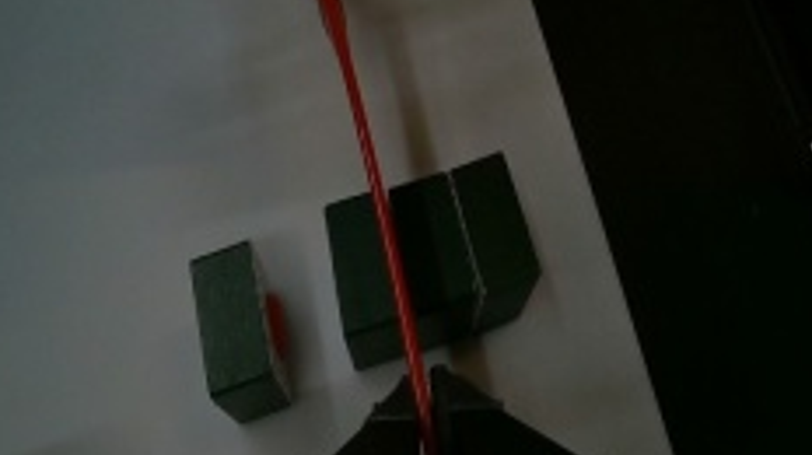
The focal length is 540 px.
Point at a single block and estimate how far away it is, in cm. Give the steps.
Position in the image: (243, 334)
Endpoints: (201, 341), (270, 327)
Size in the image = sqrt((270 - 201)^2 + (341 - 327)^2) = 70 px
True size: about 2.2 cm
Depth = focal length * true size / size in the image = 540 * 2.2 / 70 = 17.0 cm
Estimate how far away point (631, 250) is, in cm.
21.5
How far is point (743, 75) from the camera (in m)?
0.238
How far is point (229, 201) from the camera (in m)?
0.223
